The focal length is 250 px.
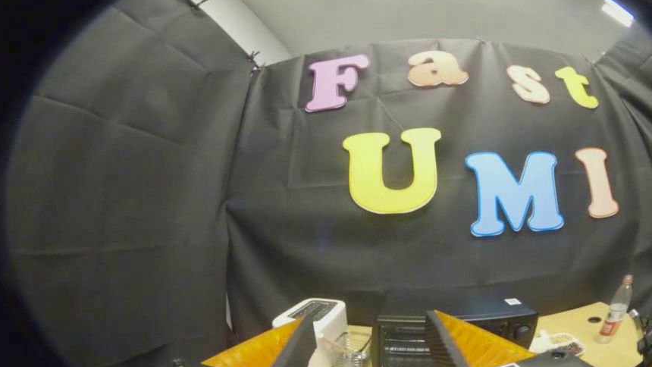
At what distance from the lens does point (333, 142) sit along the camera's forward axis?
3.119 feet

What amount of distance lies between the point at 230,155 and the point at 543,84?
1.506 meters

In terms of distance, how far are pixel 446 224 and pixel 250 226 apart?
2.390ft

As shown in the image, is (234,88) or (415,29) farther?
(415,29)

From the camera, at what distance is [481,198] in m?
0.680

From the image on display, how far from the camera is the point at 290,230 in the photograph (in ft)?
2.854

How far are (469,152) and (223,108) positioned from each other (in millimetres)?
1100

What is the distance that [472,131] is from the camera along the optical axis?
0.764 metres

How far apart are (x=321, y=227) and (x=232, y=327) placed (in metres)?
0.695

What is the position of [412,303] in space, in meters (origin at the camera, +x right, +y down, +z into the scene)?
(0.196, 0.319, 0.476)

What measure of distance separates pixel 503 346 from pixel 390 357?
546mm

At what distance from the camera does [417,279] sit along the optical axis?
678 millimetres

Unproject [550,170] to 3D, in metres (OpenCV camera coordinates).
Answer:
(0.799, -0.084, 0.600)

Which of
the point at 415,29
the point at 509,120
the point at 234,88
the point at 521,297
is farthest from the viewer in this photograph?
the point at 415,29

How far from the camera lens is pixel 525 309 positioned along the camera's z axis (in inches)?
11.81

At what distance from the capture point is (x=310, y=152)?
968mm

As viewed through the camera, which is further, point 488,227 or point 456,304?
point 488,227

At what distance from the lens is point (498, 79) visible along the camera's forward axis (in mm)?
792

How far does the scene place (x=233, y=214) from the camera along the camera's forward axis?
3.148ft

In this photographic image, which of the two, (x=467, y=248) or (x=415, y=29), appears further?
(x=415, y=29)

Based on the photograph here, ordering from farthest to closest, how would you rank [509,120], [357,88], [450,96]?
1. [357,88]
2. [450,96]
3. [509,120]

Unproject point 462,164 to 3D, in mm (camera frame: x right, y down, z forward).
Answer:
(463, -87, 741)

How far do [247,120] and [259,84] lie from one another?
0.999 feet
